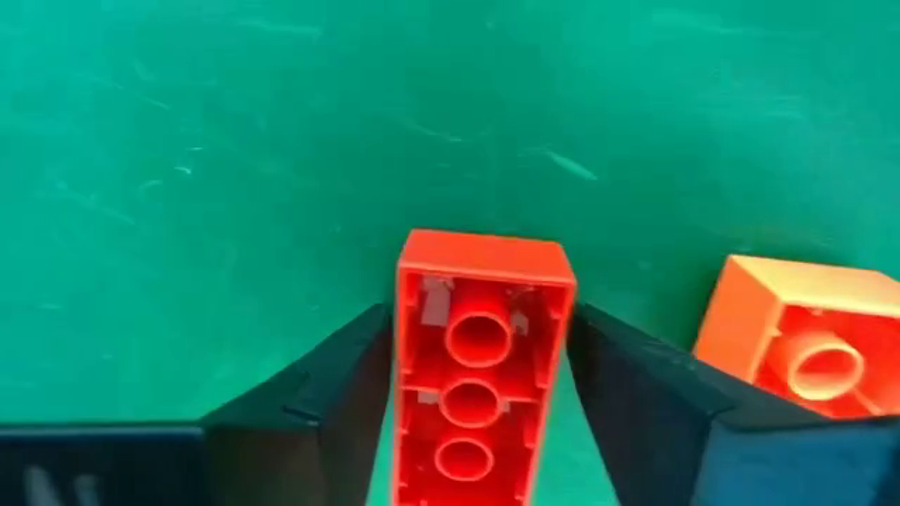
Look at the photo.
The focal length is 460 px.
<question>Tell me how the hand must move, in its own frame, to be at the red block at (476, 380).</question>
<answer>0.5 cm to the left, 0.2 cm down, 1.6 cm back</answer>
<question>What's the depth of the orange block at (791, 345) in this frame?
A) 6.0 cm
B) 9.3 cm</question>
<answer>B) 9.3 cm</answer>
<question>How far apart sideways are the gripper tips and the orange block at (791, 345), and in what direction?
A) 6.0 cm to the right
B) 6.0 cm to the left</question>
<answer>A) 6.0 cm to the right</answer>
